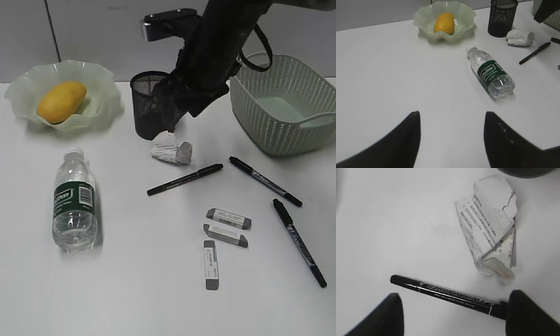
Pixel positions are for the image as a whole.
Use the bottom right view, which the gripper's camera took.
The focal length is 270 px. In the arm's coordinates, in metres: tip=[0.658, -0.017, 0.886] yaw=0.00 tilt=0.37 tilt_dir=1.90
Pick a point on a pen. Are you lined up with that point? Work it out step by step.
Pen: at (447, 294)
Going straight down, the gripper lands at: (469, 274)
Gap right in the image: about -0.019 m
Gap up in the image: about -0.016 m
Image right, in the arm's axes = (cos(yaw), sin(yaw)) = (cos(0.00), sin(0.00)) = (1.000, 0.000)
Image up, in the arm's axes = (-sin(yaw), cos(yaw)) = (0.000, 1.000)
Move = gap right * image right + gap up * image up = -0.019 * (1.000, 0.000) + (-0.016) * (0.000, 1.000) = (-0.019, -0.016) m
Goal = tip + move = (0.658, -0.017) + (-0.019, -0.016) = (0.639, -0.033) m
Distance to move = sqrt((-0.019)^2 + (-0.016)^2) = 0.025 m
Lined up (within 0.02 m)? 0.025 >= 0.02, so no
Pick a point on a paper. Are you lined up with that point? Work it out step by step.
Paper: at (490, 227)
Going straight down, the gripper lands at: (469, 274)
Gap right in the image: about 0.018 m
Gap up in the image: about 0.040 m
Image right, in the arm's axes = (cos(yaw), sin(yaw)) = (cos(0.00), sin(0.00)) = (1.000, 0.000)
Image up, in the arm's axes = (-sin(yaw), cos(yaw)) = (0.000, 1.000)
Move = gap right * image right + gap up * image up = 0.018 * (1.000, 0.000) + 0.040 * (0.000, 1.000) = (0.018, 0.040) m
Goal = tip + move = (0.658, -0.017) + (0.018, 0.040) = (0.676, 0.023) m
Distance to move = sqrt(0.018^2 + 0.040^2) = 0.044 m
Lined up (within 0.02 m)? 0.044 >= 0.02, so no
